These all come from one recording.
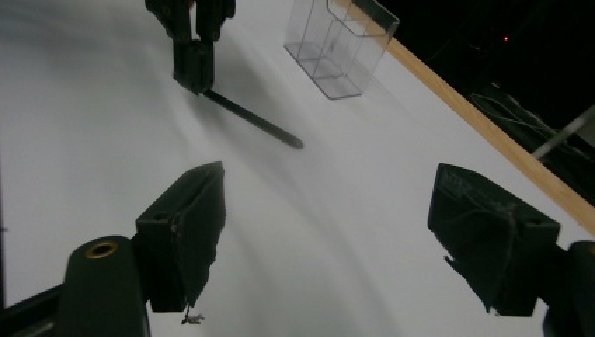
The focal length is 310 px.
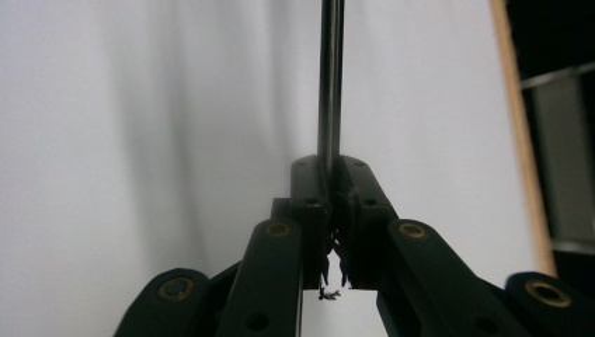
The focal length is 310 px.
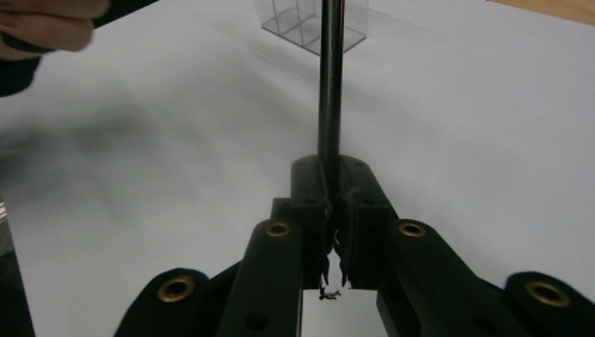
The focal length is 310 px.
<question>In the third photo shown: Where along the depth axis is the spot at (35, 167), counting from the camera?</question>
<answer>28.3 centimetres</answer>
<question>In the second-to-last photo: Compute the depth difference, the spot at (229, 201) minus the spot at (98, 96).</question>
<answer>2.9 centimetres</answer>
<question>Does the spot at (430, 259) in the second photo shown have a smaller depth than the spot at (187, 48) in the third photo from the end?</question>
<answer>Yes</answer>
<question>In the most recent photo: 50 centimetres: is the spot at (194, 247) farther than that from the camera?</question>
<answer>No</answer>
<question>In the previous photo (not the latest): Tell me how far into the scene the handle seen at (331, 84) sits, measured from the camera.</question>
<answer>9.5 centimetres</answer>
